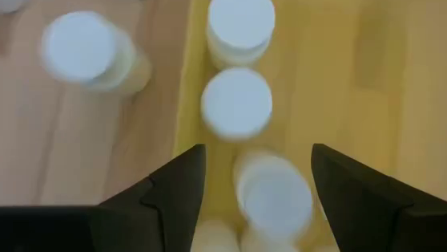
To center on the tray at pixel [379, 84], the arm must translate right.
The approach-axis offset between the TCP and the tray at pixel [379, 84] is 12cm.
